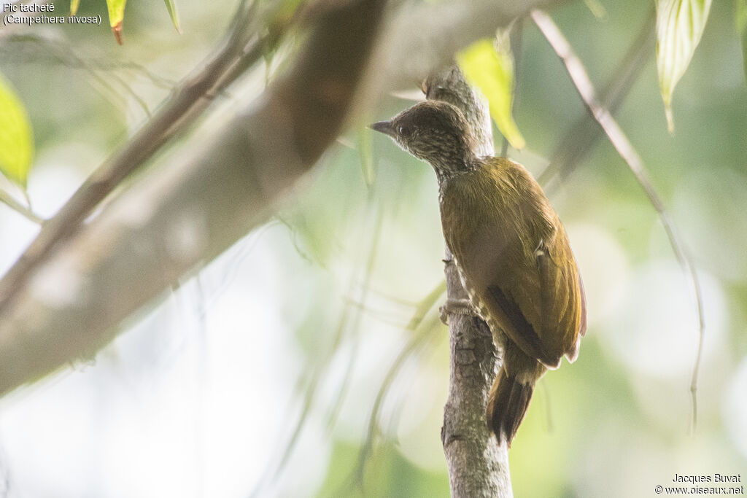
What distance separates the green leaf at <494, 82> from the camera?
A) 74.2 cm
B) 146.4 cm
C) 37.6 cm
C
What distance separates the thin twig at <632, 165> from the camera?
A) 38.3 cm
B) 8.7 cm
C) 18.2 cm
A
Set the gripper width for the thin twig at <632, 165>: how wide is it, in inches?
0.2 in
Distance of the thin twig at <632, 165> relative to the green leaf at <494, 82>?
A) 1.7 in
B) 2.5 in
B
